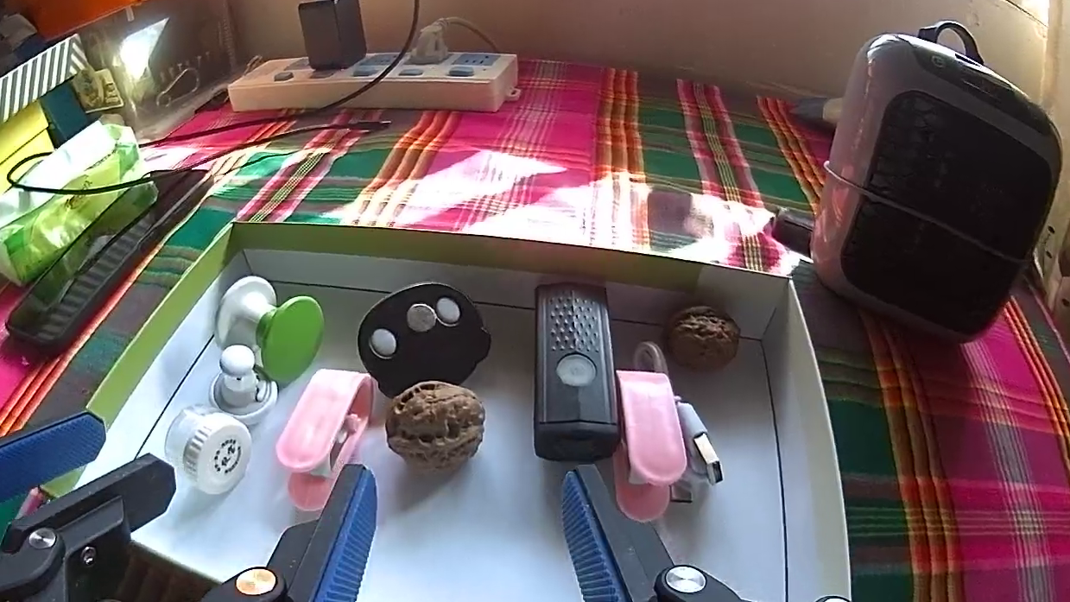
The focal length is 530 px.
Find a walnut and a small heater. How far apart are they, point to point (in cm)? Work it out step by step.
Walnut: pixel (436, 419), depth ≈ 15.7 cm
Small heater: pixel (902, 224), depth ≈ 16.6 cm
Difference across the image ≈ 20.9 cm
Depth difference = 16.6 - 15.7 = 0.9 cm
Distance = √(difference across the image² + depth difference²) = √(20.9² + 0.9²) = 20.9 cm
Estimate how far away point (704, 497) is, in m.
0.158
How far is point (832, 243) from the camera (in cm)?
19.9
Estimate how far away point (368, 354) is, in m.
0.187
